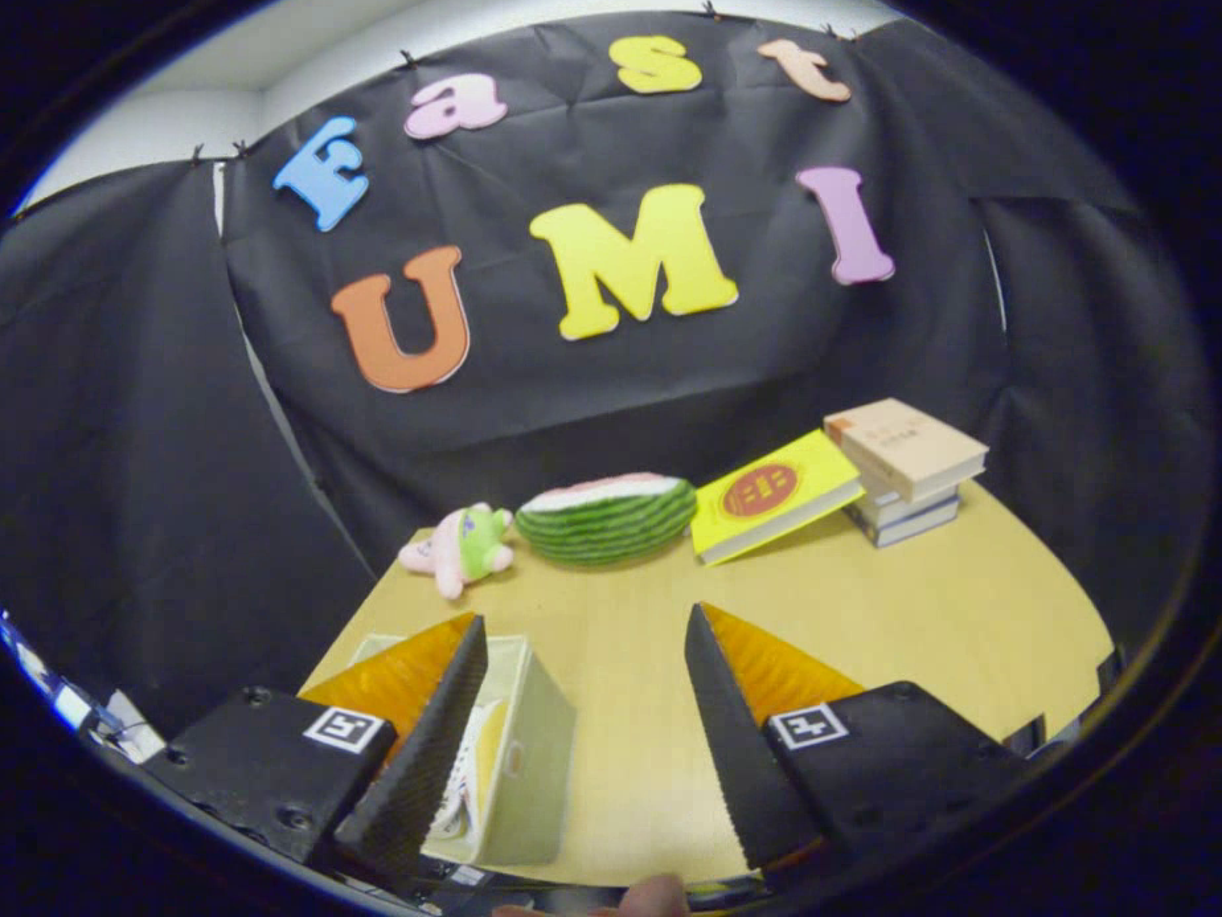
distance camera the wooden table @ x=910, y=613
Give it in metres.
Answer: 0.366 metres
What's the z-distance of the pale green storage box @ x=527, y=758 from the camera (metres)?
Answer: 0.256 metres
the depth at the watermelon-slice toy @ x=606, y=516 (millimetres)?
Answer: 614 millimetres
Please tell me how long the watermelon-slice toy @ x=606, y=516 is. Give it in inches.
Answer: 11.0 inches
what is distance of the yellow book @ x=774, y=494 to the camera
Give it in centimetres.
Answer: 59.8 centimetres
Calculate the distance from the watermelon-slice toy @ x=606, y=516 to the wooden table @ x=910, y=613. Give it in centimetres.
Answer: 46.6 centimetres
